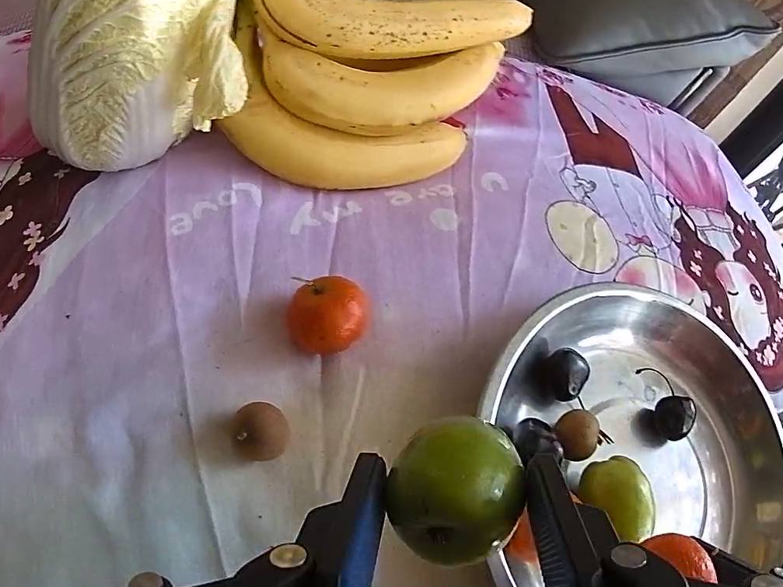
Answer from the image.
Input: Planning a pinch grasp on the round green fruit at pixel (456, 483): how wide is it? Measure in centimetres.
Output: 3.3 cm
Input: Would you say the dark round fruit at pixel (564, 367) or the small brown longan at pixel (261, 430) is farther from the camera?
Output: the dark round fruit
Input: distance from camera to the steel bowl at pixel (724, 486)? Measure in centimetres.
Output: 26.9 cm
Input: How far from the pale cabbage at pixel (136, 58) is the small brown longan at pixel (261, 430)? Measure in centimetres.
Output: 16.8 cm
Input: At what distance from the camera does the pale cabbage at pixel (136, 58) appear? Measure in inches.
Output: 5.5 in
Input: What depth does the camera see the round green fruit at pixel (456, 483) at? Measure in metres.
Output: 0.106 m
